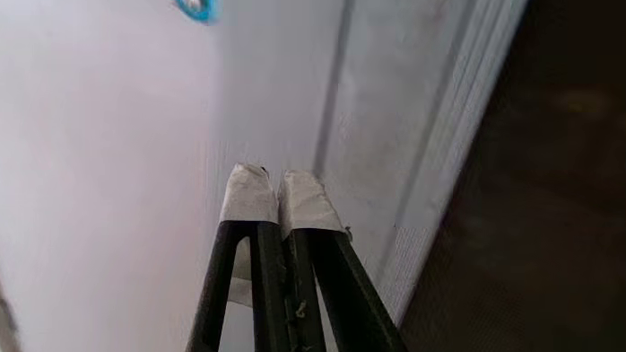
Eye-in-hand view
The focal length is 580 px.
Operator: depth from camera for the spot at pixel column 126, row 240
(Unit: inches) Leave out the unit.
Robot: 26
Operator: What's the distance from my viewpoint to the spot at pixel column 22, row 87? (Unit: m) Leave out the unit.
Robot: 0.62
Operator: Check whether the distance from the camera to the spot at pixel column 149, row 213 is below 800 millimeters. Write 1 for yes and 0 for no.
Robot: 1
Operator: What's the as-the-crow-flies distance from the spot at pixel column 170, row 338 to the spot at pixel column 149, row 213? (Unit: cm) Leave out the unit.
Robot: 21
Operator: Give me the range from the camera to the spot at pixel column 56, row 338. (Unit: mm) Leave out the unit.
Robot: 954
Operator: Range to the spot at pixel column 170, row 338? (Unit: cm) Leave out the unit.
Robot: 73
